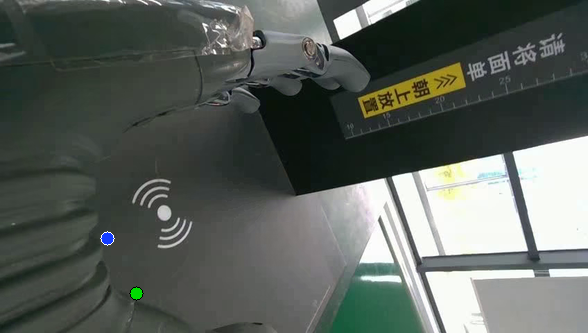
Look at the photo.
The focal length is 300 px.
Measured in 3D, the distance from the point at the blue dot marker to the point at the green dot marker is 2 inches.
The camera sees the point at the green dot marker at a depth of 8 inches.
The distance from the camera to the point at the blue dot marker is 8 inches.
